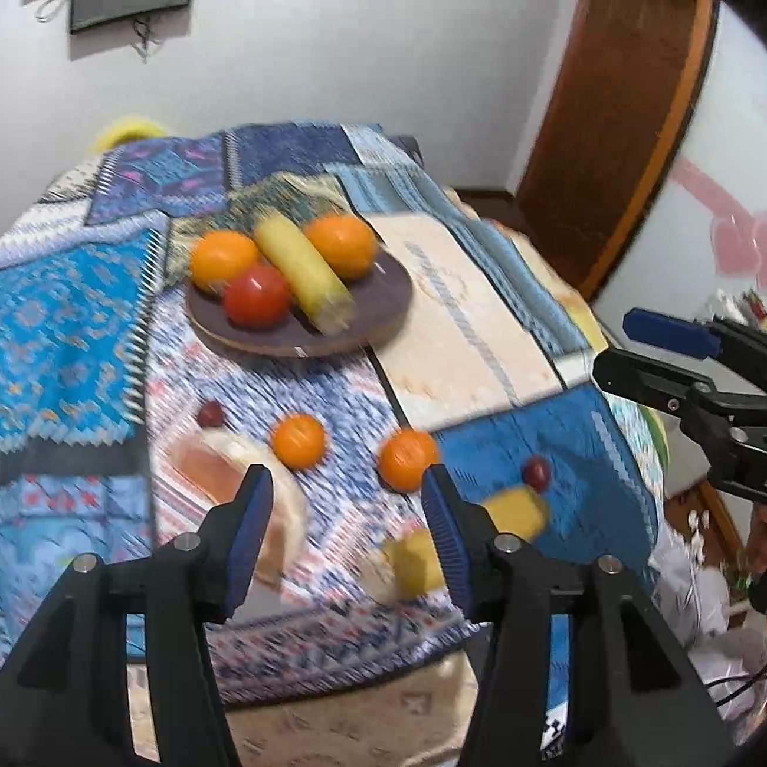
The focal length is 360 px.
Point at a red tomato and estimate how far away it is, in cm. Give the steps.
Pixel: (258, 299)
Opposite edges: (230, 320), (284, 279)
Size in the image = √((284 - 230)² + (320 - 279)²) = 68 px
Actual size ≈ 4.9 cm
Distance = focal length × actual size / size in the image = 360 × 4.9 / 68 = 25.9 cm
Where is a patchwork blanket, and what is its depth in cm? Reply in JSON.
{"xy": [41, 400], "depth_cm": 19.3}
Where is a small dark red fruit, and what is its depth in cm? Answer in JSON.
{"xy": [536, 472], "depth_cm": 22.1}
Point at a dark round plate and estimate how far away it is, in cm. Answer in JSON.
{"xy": [382, 294], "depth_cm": 30.5}
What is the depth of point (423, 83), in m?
1.178
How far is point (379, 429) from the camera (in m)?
0.235
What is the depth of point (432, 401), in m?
0.254
